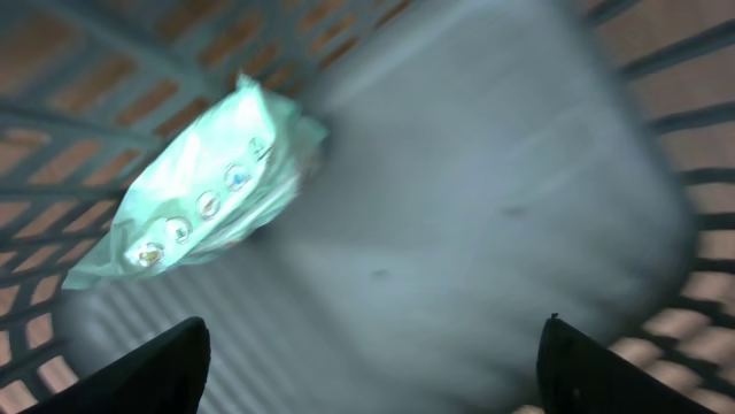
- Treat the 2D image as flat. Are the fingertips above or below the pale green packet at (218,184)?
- In the 2D image, the fingertips are below the pale green packet at (218,184).
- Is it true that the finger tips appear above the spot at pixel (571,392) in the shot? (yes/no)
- Yes.
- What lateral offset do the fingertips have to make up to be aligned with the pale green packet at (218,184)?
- 6.4cm to the left or so.
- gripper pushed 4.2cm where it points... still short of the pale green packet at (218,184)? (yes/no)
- Yes.
